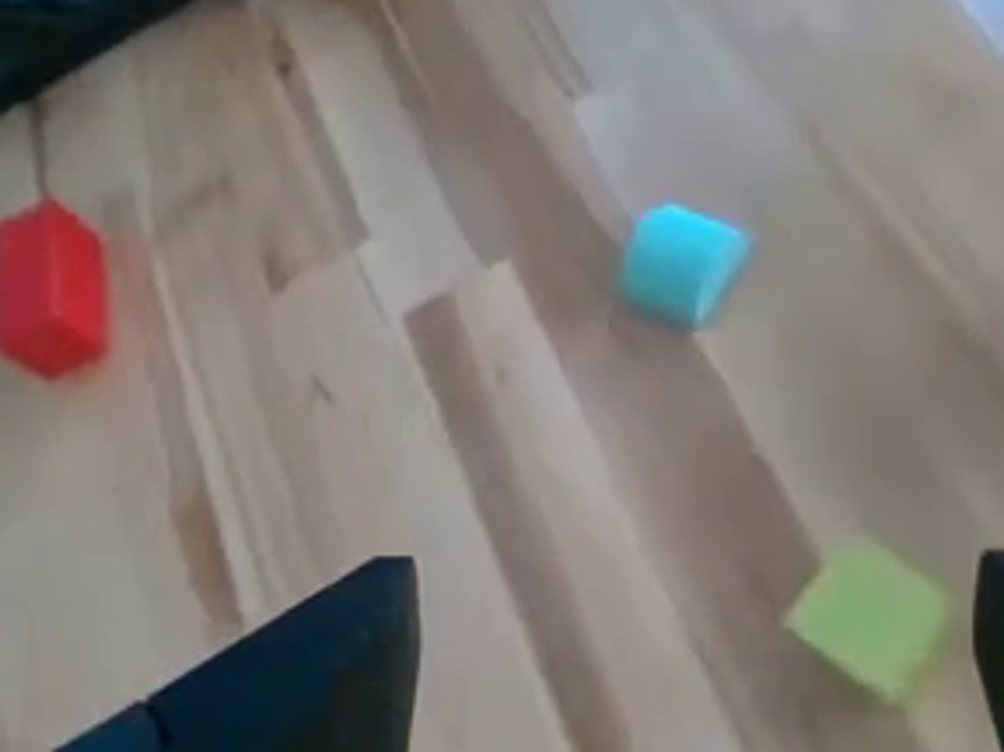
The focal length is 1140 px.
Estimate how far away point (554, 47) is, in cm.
44.3
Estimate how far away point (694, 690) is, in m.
0.322
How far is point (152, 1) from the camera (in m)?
0.519
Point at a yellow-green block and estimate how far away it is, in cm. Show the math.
Position in the image: (872, 606)
Edge pixels: (816, 578), (930, 654)
Size in pixels = sqrt((930 - 816)**2 + (654 - 578)**2) = 137 px
Actual size ~ 3.3 cm
Distance = focal length * actual size / size in pixels = 1140 * 3.3 / 137 = 27.5 cm
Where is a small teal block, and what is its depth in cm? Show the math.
Position in the image: (687, 246)
Edge pixels: (628, 245), (729, 285)
Size in pixels = sqrt((729 - 628)**2 + (285 - 245)**2) = 109 px
Actual size ~ 3.5 cm
Distance = focal length * actual size / size in pixels = 1140 * 3.5 / 109 = 36.6 cm
